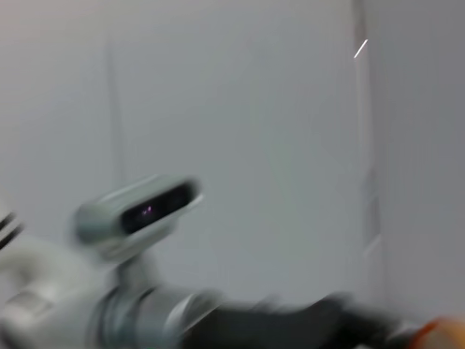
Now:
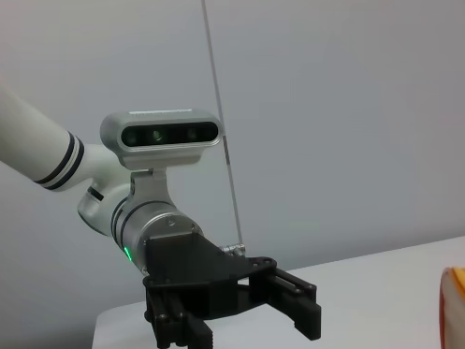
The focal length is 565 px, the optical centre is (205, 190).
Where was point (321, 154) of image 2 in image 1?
[212, 234]
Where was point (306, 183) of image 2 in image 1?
[197, 262]
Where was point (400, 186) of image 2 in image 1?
[285, 267]
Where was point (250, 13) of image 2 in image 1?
[148, 97]
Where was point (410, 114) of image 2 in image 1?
[293, 200]
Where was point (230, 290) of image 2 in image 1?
moved
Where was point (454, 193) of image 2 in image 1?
[332, 275]
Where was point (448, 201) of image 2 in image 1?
[327, 282]
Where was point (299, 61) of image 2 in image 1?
[194, 145]
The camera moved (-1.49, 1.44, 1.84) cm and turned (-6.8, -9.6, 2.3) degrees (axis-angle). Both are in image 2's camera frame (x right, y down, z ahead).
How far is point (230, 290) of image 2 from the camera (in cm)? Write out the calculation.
Same point in image 1: it moved, so can't triangulate
Estimated depth ≈ 39.5 cm
